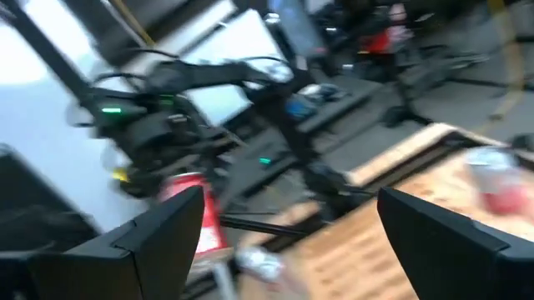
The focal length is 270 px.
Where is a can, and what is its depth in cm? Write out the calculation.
Location: (492, 162)
Edge pixels: (488, 146), (506, 214)
Size in pixels = sqrt((506 - 488)^2 + (214 - 146)^2) = 70 px
Actual size: about 13.0 cm
Depth = focal length * actual size / size in pixels = 270 * 13.0 / 70 = 50.1 cm
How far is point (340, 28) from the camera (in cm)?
328.1
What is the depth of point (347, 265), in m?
0.401
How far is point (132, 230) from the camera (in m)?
0.068
